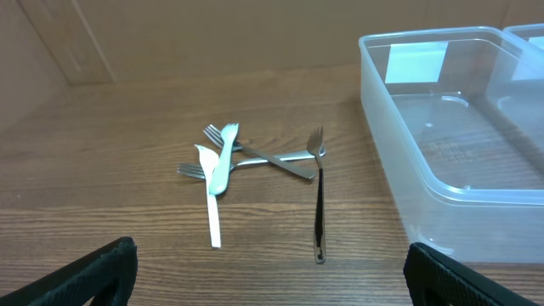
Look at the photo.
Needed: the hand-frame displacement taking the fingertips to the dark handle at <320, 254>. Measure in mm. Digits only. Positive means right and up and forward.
(+44, -125, +119)
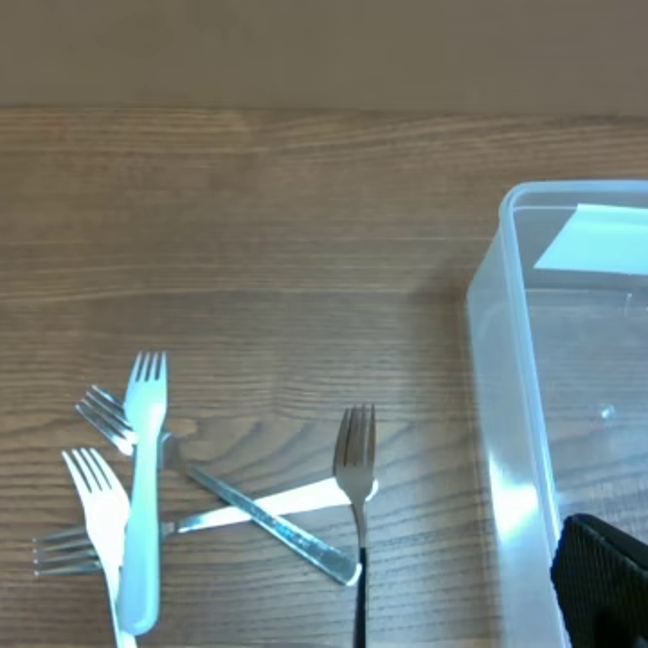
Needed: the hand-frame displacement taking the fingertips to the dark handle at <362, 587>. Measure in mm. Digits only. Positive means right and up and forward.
(+49, -200, +155)
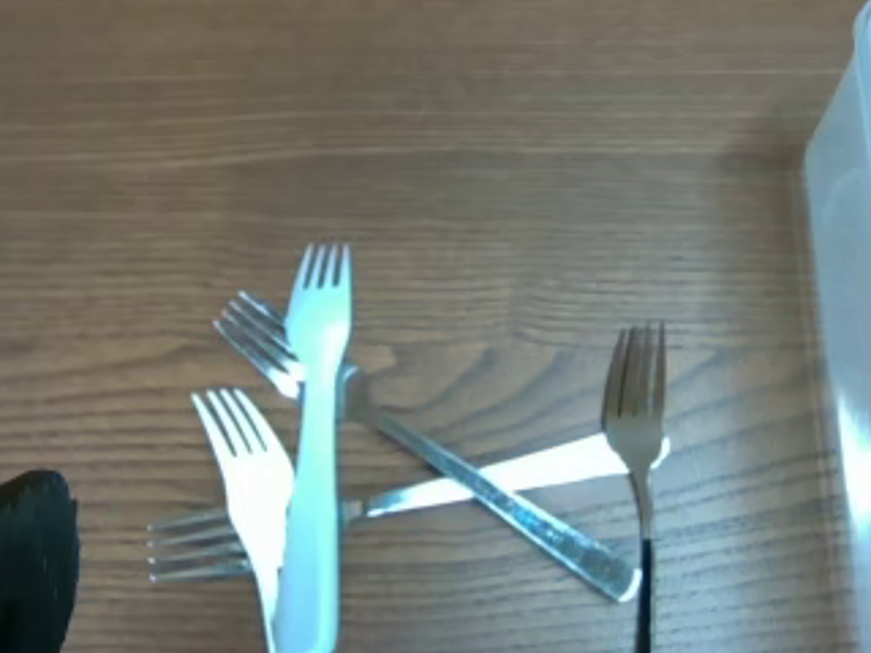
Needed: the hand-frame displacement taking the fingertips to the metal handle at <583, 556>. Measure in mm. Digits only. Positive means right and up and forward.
(+27, -190, +166)
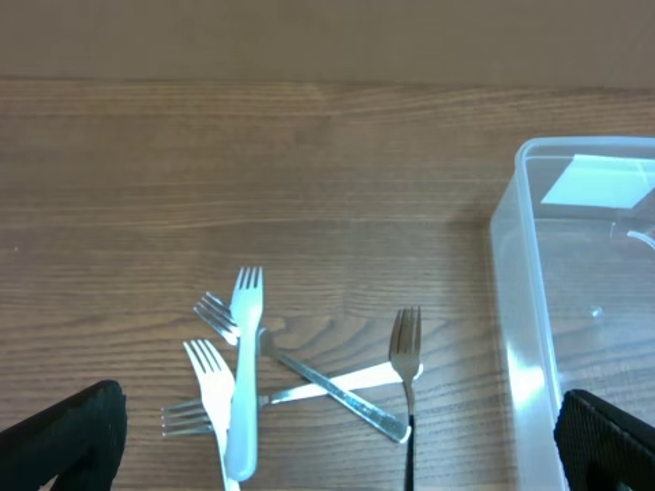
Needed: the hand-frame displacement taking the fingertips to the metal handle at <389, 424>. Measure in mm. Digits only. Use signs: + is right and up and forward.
(+34, -190, +165)
